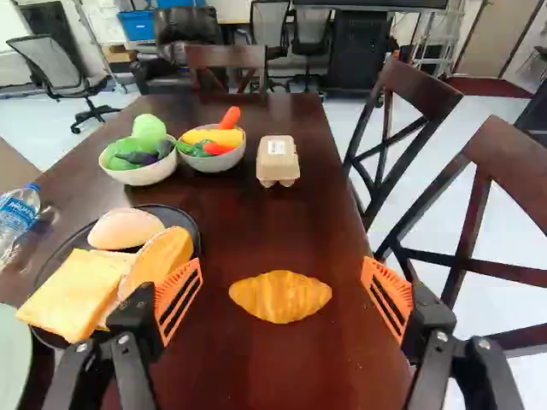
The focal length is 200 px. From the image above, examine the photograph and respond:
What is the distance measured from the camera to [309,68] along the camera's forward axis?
3158mm

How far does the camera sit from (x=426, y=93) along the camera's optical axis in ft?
1.866

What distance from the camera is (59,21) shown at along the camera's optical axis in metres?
2.843

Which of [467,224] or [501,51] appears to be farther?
[501,51]

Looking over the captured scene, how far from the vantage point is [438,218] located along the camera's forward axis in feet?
4.401

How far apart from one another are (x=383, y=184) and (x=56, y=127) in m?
3.550

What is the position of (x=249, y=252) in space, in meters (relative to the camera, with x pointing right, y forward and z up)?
(-0.057, 0.365, -0.070)

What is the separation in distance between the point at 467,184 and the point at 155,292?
83.62 inches

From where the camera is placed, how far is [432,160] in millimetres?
1807

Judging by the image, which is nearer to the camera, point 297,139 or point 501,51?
point 297,139

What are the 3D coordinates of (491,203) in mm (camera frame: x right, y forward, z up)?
(1491, 1422, 66)

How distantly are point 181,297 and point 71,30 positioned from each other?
5.162 metres

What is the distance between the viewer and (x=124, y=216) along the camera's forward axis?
34.3 cm

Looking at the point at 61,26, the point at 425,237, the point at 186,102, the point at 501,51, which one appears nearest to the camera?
the point at 186,102

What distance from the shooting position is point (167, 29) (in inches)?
84.47

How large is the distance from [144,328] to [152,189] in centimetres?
45.7

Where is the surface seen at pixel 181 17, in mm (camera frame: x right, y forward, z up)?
(-1037, 2067, 2026)

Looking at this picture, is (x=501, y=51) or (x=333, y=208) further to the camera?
(x=501, y=51)

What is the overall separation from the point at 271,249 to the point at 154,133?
0.389 meters

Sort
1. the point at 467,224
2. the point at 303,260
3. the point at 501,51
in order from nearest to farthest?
the point at 303,260 → the point at 467,224 → the point at 501,51

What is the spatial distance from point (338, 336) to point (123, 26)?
4020 mm

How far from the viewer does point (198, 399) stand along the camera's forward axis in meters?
0.233

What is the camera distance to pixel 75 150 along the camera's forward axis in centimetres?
59.9
